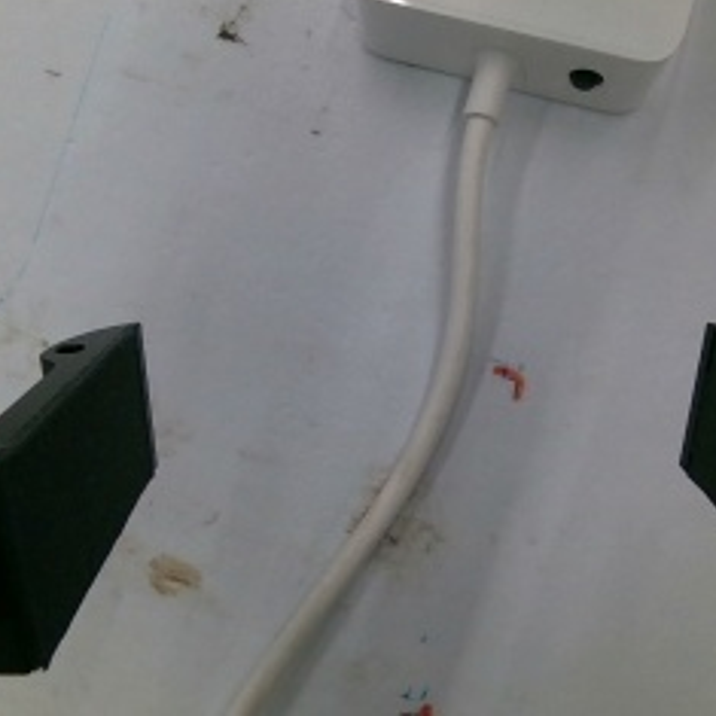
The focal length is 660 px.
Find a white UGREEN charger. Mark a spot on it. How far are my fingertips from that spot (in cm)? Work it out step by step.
Where the fingertips would meet: at (416, 394), depth: about 11.4 cm
White UGREEN charger: at (589, 38), depth: about 16.4 cm
Forward = object depth - fingertip depth = 16.4 - 11.4 = 5.0 cm
Right of the fingertips: about 4.8 cm
Down from the fingertips: about -8.5 cm
Distance = sqrt(forward^2 + right^2 + down^2) = sqrt(5.0^2 + 4.8^2 + (-8.5)^2) = 11.0 cm
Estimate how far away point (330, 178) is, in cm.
19.8
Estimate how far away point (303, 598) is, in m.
0.187
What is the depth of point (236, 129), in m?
0.202
